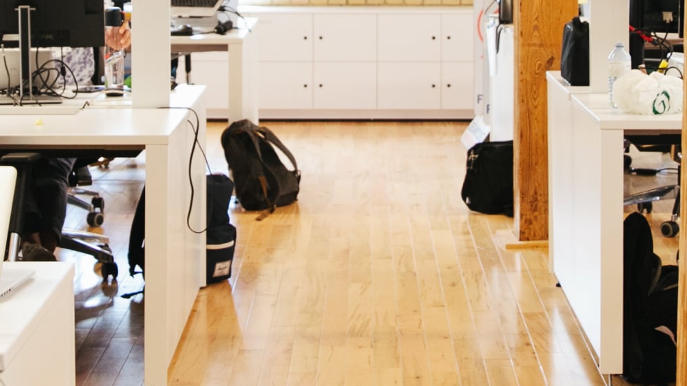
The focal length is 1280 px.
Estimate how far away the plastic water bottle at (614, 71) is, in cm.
382.0
